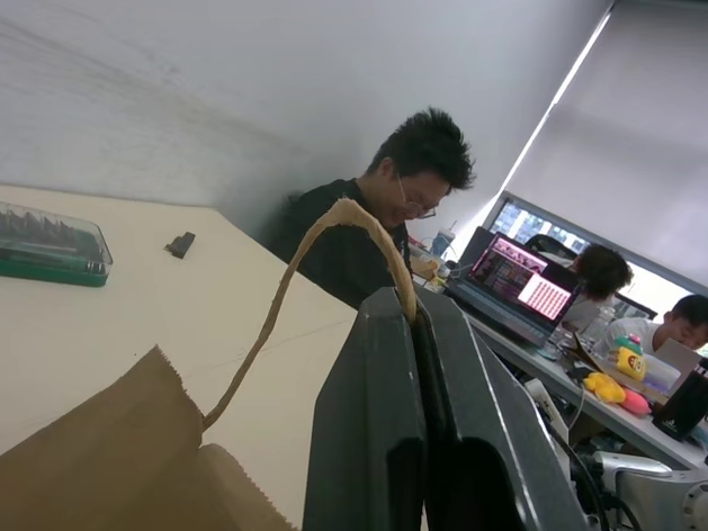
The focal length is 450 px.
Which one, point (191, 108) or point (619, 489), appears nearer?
point (619, 489)

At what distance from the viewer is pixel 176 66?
0.747 meters

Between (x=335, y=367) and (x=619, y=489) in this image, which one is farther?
(x=619, y=489)

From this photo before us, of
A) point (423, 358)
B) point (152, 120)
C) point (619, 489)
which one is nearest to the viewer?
point (423, 358)

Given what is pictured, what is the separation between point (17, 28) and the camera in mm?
551

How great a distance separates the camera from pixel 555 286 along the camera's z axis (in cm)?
139.8

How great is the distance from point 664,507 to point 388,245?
41.8 centimetres

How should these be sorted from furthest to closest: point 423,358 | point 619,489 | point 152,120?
point 152,120 > point 619,489 > point 423,358

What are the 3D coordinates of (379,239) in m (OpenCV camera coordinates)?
(0.005, -0.005, 0.088)

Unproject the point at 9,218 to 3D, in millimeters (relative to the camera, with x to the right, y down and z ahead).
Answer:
(-374, -51, 475)

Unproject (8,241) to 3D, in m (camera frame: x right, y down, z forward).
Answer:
(-0.347, -0.024, 0.438)

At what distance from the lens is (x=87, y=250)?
1.640ft

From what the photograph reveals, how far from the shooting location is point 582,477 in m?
0.392

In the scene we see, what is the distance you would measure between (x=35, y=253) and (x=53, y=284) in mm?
35

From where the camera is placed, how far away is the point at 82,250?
494 millimetres

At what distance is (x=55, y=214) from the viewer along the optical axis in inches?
21.09

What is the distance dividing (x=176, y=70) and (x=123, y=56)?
9.6 cm

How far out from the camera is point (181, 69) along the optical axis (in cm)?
75.9

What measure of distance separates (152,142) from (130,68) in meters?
0.139

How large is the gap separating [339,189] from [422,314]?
110.1cm

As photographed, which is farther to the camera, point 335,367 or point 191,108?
point 191,108

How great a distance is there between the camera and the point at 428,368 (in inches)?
2.66

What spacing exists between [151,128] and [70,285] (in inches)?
15.88
